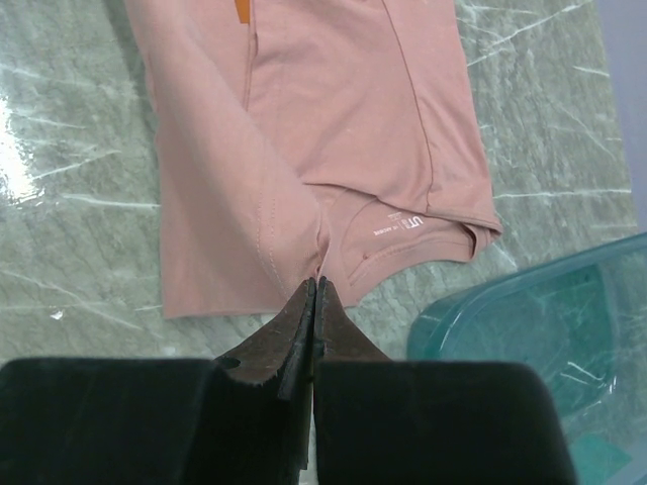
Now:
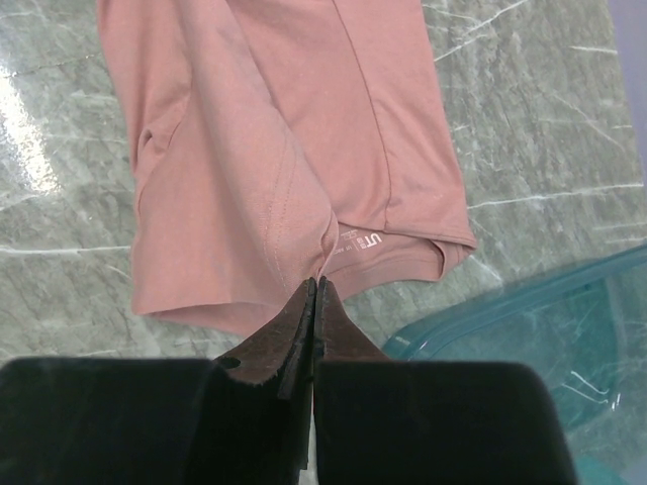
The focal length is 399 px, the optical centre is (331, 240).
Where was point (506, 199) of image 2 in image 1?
[521, 193]
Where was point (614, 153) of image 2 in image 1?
[607, 161]
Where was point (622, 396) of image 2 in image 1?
[617, 381]
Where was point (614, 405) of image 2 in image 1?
[611, 388]
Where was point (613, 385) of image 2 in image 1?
[608, 372]
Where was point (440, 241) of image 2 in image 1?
[472, 225]
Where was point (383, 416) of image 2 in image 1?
on the gripper
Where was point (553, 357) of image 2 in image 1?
[558, 341]
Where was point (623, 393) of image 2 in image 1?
[617, 378]
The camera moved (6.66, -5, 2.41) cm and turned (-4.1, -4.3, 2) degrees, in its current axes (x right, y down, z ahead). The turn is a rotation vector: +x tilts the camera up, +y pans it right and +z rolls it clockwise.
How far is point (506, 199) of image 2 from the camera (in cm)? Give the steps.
Same point in image 1: (521, 193)
Lens distortion: small
Without the rotation = (521, 193) rotated by (4.1, 4.3, -2) degrees = (559, 154)
Disparity in x = 559 - 506 = 53 px
Pixels from centre = 559 - 331 = 228 px
Depth = (focal length × move right - pixels from centre × move ahead) / disparity = (399 × 6.66 - 228 × 2.41) / 53 = (2657.34 - 549.48) / 53 = 2107.86 / 53 = 39.8 cm
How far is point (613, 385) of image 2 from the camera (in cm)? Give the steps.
Same point in image 1: (608, 372)
Lens distortion: small
Without the rotation = (608, 372) rotated by (4.1, 4.3, -2) degrees = (653, 337)
Disparity in y = 337 - 385 = -48 px
Pixels from centre = 337 - 240 = 97 px
Depth = (focal length × move down - pixels from centre × move ahead) / disparity = (399 × (-5) - 97 × 2.41) / (-48) = (-1995 - 233.77) / (-48) = -2228.77 / (-48) = 46.4 cm
